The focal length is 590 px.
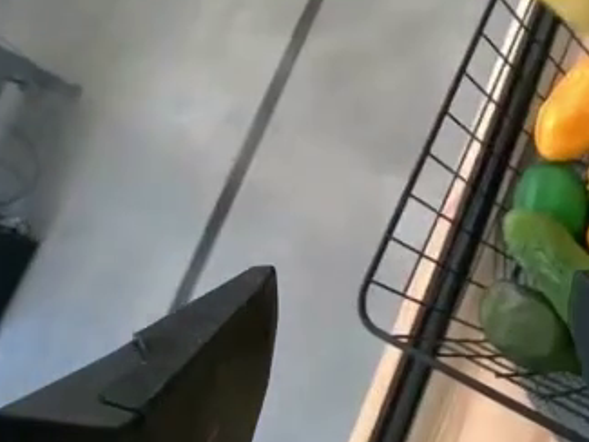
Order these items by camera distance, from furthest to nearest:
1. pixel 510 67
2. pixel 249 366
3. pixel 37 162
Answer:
pixel 37 162 > pixel 510 67 > pixel 249 366

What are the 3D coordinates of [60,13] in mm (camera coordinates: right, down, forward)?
(-1210, -1093, 3231)

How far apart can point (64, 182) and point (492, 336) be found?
251.5cm

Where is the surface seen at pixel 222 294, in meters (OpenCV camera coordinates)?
(-0.011, 0.011, 0.095)

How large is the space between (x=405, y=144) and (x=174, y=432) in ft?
5.10

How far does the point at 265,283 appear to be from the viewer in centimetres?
10.0

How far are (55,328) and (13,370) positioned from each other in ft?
0.83

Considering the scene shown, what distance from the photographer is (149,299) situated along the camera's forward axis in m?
2.04

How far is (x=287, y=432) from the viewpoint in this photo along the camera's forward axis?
1.54 m

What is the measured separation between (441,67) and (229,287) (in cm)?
159.2

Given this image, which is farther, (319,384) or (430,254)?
(319,384)

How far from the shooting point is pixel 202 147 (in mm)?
2128

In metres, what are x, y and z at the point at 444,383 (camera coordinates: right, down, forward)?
(0.111, 0.119, 0.424)

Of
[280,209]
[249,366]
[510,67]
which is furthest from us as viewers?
[280,209]

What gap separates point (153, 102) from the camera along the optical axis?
242.3 centimetres

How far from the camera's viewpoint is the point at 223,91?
7.087 ft

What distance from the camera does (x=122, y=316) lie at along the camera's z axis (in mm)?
2108

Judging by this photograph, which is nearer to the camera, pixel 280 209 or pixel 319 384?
pixel 319 384

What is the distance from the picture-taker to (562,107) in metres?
0.37

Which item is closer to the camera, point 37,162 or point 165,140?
point 165,140

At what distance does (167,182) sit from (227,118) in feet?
1.06

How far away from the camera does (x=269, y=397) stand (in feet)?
5.26

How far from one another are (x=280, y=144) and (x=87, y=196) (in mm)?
985
